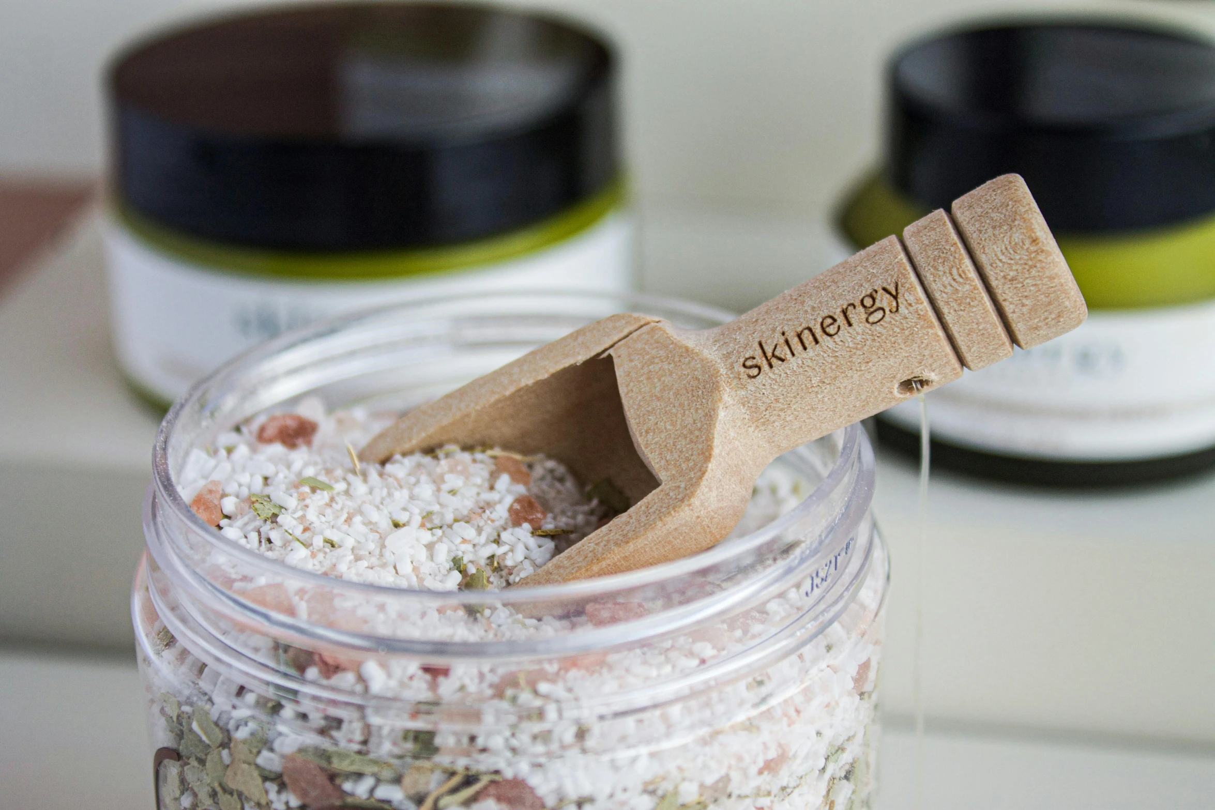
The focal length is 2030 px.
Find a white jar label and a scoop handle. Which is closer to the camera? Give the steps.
White jar label: pixel (259, 306), depth ≈ 30.8 cm
Scoop handle: pixel (900, 317), depth ≈ 19.4 cm
Comparison: 19.4 < 30.8
Answer: scoop handle
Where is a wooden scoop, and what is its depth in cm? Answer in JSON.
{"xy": [759, 374], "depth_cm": 20.2}
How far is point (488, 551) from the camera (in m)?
0.203
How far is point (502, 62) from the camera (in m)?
0.333
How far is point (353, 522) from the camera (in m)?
0.201
